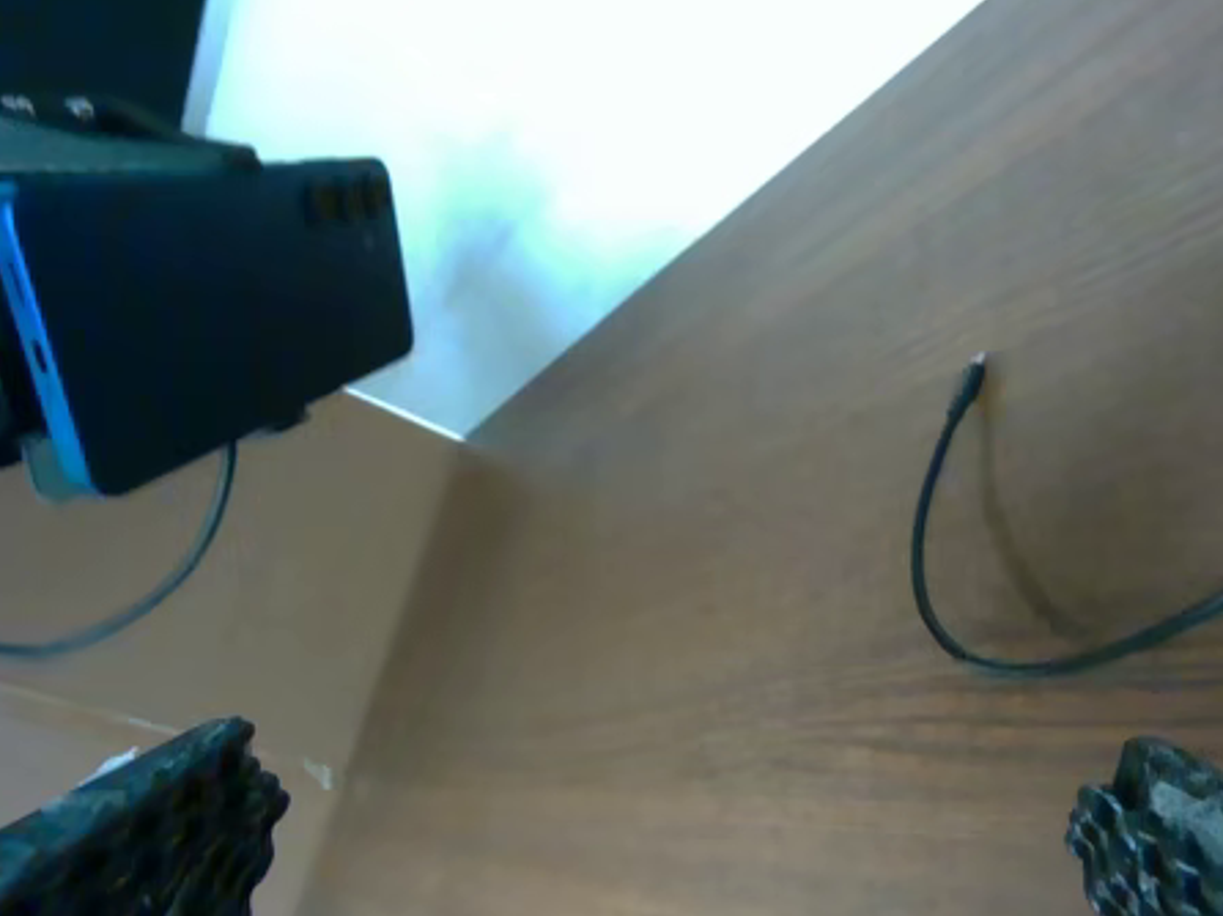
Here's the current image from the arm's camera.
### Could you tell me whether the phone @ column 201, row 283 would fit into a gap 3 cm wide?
No

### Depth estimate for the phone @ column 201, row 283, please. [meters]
0.244 m

